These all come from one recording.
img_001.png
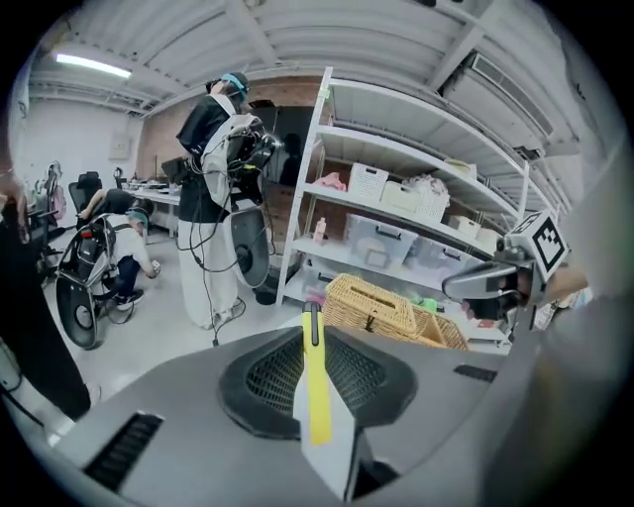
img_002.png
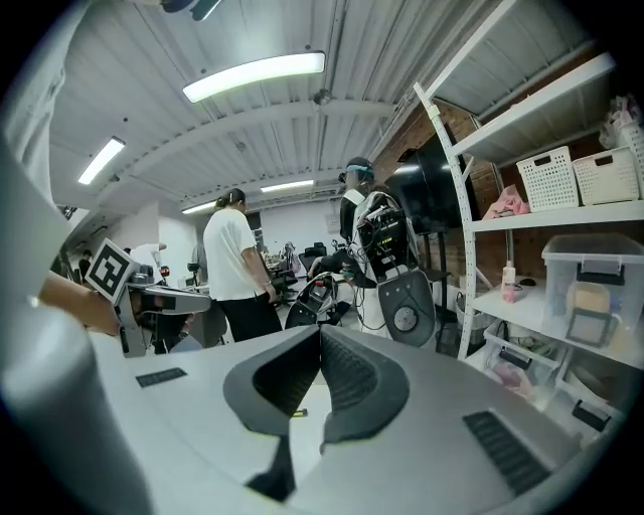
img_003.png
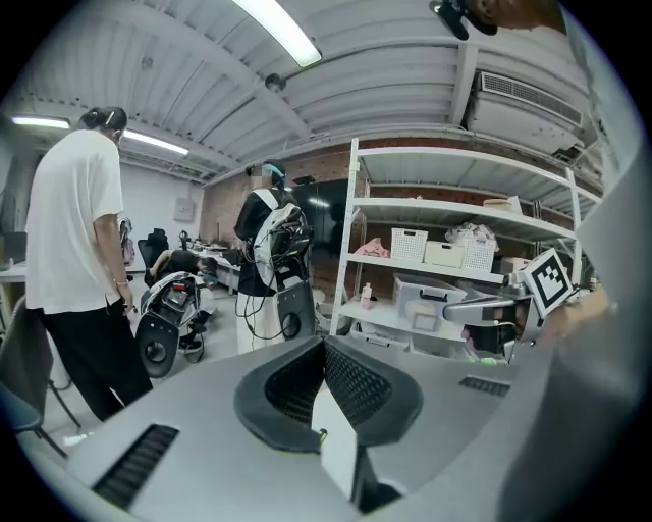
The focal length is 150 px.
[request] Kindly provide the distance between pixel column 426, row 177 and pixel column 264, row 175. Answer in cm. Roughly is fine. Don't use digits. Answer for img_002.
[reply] Three hundred forty-two centimetres.
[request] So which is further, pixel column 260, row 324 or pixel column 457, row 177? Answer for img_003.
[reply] Pixel column 457, row 177.
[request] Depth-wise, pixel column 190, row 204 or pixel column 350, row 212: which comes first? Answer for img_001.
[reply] Pixel column 190, row 204.
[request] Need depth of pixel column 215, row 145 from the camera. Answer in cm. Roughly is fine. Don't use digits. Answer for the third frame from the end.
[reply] Forty-six centimetres.
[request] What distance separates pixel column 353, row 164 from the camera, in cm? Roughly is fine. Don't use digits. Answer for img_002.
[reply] Eighty-nine centimetres.
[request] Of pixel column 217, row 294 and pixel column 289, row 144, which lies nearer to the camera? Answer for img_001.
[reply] Pixel column 217, row 294.
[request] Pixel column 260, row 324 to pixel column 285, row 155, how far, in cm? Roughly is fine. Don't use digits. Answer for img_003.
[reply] Two hundred forty-eight centimetres.
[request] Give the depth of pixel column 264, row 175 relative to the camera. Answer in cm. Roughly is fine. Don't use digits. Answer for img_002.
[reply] Three hundred twenty-four centimetres.
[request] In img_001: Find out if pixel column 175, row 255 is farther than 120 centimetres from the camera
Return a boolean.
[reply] True
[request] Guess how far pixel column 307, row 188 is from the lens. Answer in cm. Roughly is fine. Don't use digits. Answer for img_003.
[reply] One hundred forty-seven centimetres.
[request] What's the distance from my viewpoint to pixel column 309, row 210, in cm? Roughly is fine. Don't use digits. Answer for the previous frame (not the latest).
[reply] Four hundred seventy-five centimetres.
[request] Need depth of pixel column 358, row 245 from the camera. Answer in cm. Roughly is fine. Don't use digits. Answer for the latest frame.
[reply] One hundred sixty-nine centimetres.
